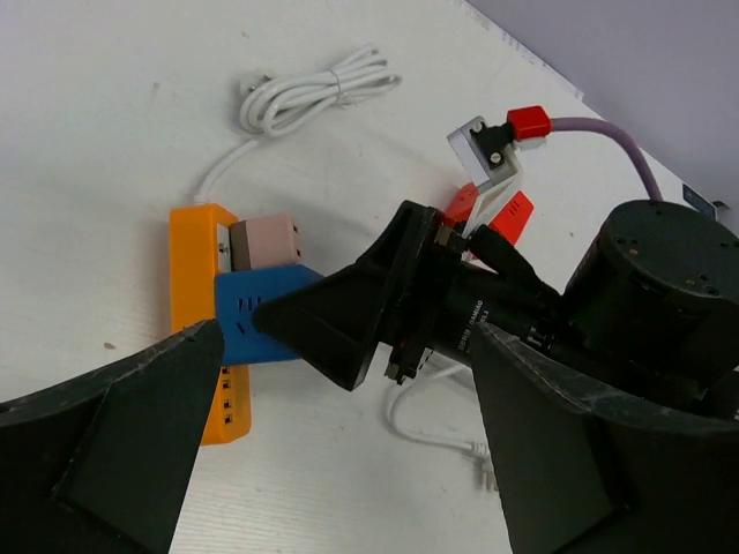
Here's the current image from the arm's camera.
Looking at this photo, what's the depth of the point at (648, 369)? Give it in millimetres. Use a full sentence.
The point at (648, 369) has a depth from the camera of 204 millimetres.
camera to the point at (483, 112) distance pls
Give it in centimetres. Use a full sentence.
In camera coordinates, the point at (483, 112) has a depth of 54.2 centimetres.
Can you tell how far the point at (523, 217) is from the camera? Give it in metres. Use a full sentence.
The point at (523, 217) appears at a camera distance of 0.450 metres.
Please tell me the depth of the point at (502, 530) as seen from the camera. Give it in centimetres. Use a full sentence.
The point at (502, 530) has a depth from the camera of 43.9 centimetres.
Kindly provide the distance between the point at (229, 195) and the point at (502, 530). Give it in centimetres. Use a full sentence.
Taking depth into account, the point at (229, 195) and the point at (502, 530) are 40.4 centimetres apart.
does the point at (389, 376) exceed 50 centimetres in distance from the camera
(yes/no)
no
